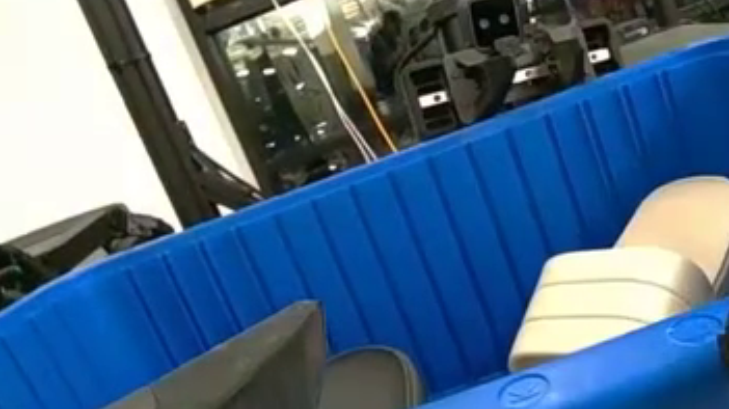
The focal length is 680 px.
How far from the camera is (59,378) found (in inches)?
19.80

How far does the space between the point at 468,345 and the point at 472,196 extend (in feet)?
0.40

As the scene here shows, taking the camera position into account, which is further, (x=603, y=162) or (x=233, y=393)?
(x=603, y=162)

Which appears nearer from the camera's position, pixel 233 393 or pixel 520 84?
pixel 233 393

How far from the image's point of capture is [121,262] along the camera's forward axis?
0.54 metres

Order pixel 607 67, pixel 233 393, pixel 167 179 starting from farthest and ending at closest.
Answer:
pixel 167 179
pixel 607 67
pixel 233 393

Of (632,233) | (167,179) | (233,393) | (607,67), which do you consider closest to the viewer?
(233,393)

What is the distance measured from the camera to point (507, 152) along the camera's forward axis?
0.52m

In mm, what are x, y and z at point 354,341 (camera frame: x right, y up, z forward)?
(-6, -109, 543)

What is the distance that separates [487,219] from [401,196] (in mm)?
70

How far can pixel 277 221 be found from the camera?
519mm

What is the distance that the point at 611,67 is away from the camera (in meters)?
0.56

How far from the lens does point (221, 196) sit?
782 millimetres

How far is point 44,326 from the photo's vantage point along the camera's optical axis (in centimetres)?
50.9

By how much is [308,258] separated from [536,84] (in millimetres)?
237

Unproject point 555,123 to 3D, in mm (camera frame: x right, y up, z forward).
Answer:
(152, 64, 517)

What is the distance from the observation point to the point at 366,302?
0.53m

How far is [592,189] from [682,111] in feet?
0.31

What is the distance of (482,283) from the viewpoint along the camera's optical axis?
53.9 centimetres

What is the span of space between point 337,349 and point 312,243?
87 mm

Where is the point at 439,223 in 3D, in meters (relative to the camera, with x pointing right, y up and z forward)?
(0.061, -0.015, 0.533)

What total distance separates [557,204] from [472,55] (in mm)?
138

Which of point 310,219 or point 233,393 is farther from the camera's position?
point 310,219
